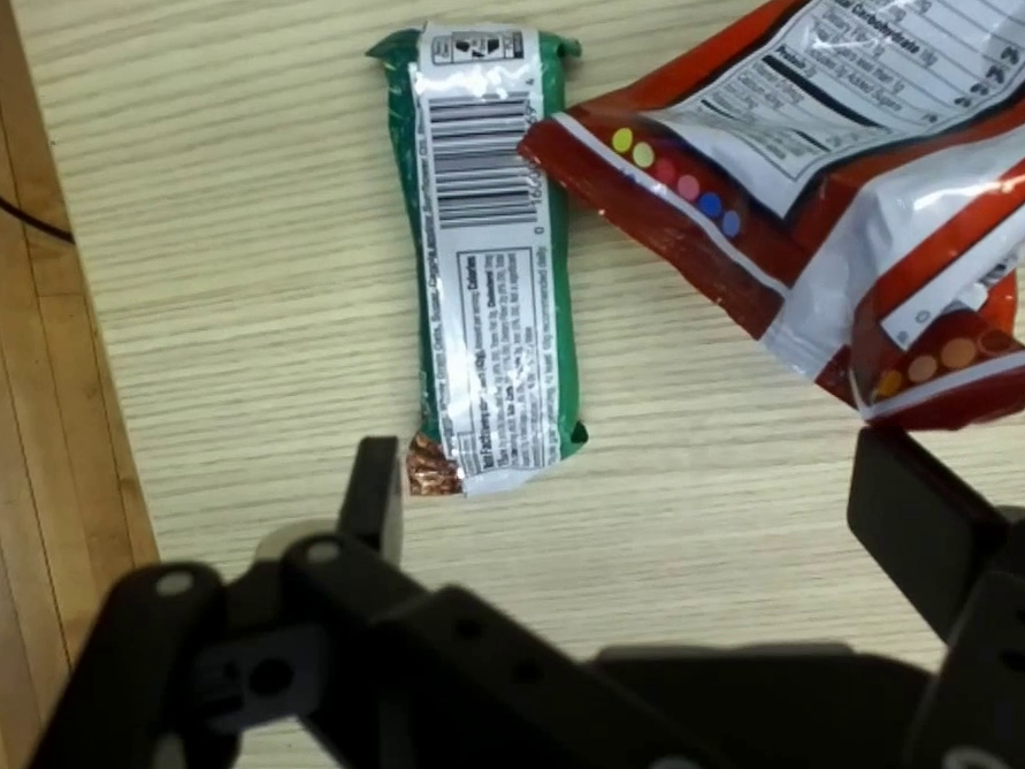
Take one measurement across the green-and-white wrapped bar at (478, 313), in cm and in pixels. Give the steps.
Physical size: about 12.6 cm
Edge pixels: (474, 26), (482, 492)
Size in the image = sqrt((482 - 474)^2 + (492 - 26)^2) = 466 px
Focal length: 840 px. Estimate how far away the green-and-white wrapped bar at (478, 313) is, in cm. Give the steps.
Depth = focal length * physical size / size in the image = 840 * 12.6 / 466 = 22.7 cm
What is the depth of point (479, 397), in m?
0.224
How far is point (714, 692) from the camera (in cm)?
8.8
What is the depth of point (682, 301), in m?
0.238
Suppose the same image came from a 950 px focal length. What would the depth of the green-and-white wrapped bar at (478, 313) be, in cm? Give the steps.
Depth = focal length * physical size / size in the image = 950 * 12.6 / 466 = 25.7 cm
